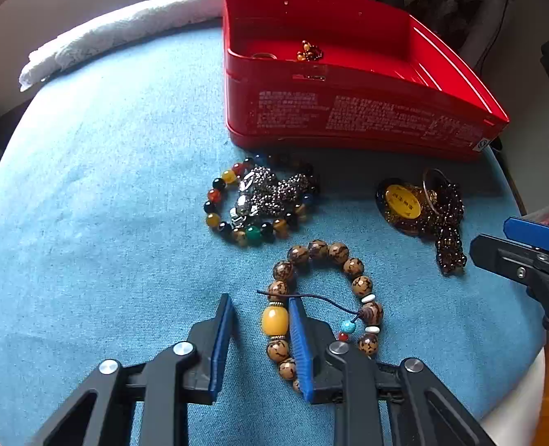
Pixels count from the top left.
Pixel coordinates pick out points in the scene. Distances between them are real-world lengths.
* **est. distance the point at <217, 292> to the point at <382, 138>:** 5.9 inches
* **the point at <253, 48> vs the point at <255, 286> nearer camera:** the point at <255, 286>
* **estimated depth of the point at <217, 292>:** 4.9 inches
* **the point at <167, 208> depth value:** 5.5 inches
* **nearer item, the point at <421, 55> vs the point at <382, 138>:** the point at <382, 138>
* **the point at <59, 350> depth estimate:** 3.7 inches
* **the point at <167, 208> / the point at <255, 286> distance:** 2.7 inches
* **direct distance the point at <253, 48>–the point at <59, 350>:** 12.4 inches
